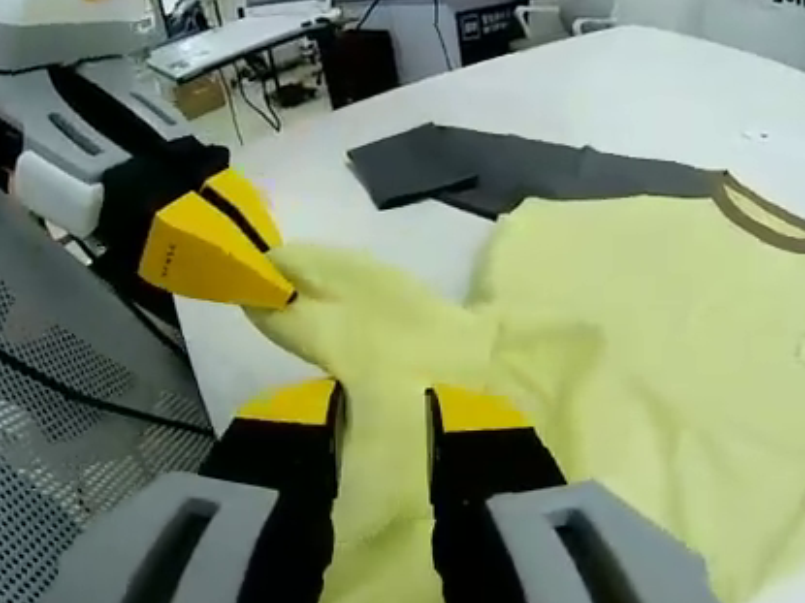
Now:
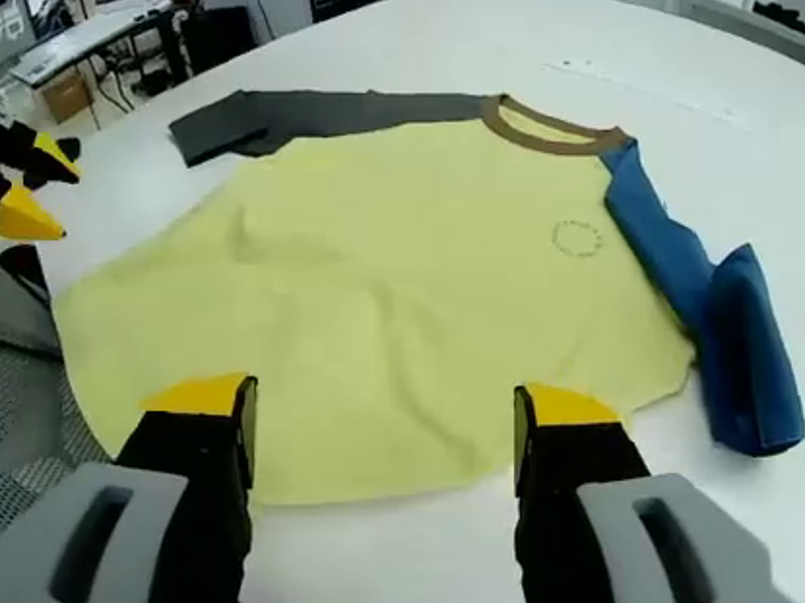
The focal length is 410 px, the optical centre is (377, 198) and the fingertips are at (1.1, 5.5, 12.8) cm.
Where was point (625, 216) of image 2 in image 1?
out of view
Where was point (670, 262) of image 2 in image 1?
out of view
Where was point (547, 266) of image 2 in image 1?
[795, 384]
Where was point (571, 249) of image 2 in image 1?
out of view
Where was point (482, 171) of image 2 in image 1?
[719, 261]
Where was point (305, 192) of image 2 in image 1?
[550, 271]
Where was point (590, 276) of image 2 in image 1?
out of view
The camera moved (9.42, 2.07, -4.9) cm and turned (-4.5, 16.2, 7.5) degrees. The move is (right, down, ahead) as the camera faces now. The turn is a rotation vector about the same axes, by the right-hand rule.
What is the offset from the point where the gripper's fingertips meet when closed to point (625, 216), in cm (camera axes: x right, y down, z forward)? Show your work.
In image 1: out of view, so can't triangulate
Depth ≈ 24.4 cm
Right of the camera ≈ 17.0 cm
Down from the camera ≈ 1.2 cm
From the fingertips = (right, down, depth) - fingertips = (17.0, 1.2, 24.4) - (1.1, 5.5, 12.8) = (15.9, -4.3, 11.6) cm
Between the fingers? no
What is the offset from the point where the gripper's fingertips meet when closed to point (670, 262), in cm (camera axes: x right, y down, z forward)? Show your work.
In image 1: out of view, so can't triangulate
Depth ≈ 20.0 cm
Right of the camera ≈ 17.8 cm
Down from the camera ≈ 3.9 cm
From the fingertips = (right, down, depth) - fingertips = (17.8, 3.9, 20.0) - (1.1, 5.5, 12.8) = (16.7, -1.6, 7.2) cm
Between the fingers? no
